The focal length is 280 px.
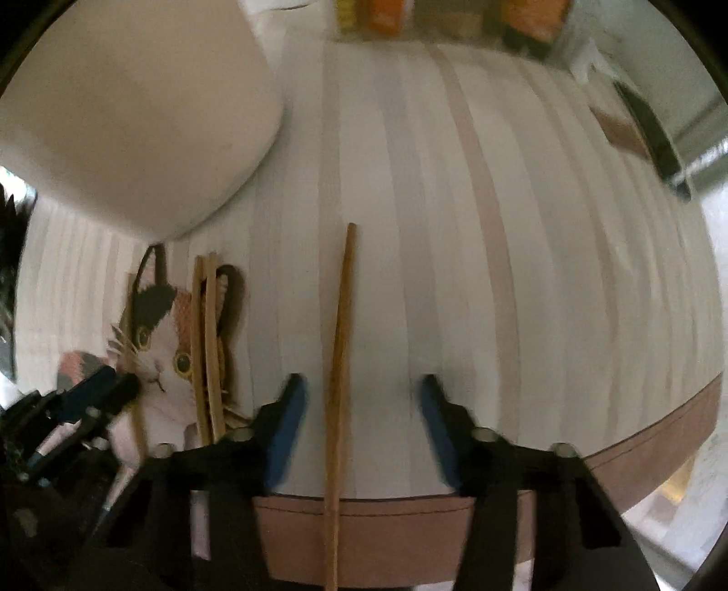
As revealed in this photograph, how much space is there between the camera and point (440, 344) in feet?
0.53

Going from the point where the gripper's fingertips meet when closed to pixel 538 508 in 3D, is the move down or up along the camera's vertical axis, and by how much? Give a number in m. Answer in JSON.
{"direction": "down", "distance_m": 0.026}

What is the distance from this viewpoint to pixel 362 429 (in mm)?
163

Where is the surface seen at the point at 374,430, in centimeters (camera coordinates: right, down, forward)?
(0.8, 7.5, 16.2)

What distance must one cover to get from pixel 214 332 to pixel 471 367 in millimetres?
171

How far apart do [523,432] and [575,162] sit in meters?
0.22

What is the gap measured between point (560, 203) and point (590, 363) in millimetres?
119

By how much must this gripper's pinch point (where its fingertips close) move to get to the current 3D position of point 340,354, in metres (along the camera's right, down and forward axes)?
(-0.014, -0.009, 0.038)

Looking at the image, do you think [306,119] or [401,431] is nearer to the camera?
[401,431]

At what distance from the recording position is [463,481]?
68 mm

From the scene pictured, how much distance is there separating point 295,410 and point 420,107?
0.754 ft

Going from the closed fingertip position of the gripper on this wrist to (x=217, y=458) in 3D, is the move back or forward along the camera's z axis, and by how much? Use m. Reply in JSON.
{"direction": "back", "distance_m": 0.059}

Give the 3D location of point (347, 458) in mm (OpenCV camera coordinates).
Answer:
(-9, 96, 162)

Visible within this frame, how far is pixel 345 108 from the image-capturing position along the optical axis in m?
0.19

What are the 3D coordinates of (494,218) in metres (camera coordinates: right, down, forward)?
(0.088, -0.060, 0.166)

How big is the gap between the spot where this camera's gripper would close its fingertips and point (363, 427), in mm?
50

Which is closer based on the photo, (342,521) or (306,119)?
(342,521)

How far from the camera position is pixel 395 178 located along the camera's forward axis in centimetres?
17.7

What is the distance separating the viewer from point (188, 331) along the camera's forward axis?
0.595 feet

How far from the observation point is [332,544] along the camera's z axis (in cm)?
14.9

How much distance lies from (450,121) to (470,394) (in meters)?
0.20

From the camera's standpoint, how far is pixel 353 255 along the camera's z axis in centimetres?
17.3

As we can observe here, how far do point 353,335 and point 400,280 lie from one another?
0.04 meters

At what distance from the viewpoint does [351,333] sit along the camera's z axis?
0.557ft
